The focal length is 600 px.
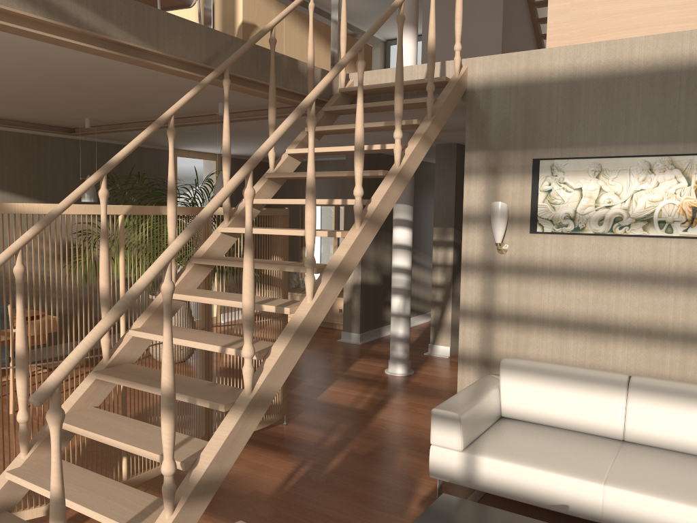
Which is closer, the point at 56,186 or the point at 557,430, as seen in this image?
the point at 557,430

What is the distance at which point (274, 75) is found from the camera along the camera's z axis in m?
3.90

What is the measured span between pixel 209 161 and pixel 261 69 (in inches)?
181

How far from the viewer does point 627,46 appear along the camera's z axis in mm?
3645

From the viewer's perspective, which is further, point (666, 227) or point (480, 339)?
point (480, 339)

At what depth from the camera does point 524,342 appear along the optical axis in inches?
161

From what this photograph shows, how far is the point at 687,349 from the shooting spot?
3.57 meters

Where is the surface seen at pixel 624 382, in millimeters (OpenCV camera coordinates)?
(1540, 674, 3368)

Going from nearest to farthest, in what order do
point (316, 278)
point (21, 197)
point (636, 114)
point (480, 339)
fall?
point (636, 114), point (480, 339), point (21, 197), point (316, 278)

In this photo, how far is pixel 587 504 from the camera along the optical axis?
2.85m

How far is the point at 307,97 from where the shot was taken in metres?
2.70

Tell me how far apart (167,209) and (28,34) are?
1.03m

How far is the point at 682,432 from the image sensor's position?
10.4ft

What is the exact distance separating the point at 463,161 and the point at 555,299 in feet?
10.4

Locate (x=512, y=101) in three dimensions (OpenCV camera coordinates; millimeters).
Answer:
(1099, -1067, 4035)

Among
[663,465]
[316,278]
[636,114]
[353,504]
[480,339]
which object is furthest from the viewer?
[316,278]

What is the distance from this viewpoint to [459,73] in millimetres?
4112

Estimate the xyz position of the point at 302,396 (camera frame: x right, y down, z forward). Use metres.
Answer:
(-0.40, 1.19, 5.31)

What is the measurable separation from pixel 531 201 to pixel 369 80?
157 cm

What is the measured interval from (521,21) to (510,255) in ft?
17.9

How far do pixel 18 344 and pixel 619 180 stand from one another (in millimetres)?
3379

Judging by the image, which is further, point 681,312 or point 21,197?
point 21,197

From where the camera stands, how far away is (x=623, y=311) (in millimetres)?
3748
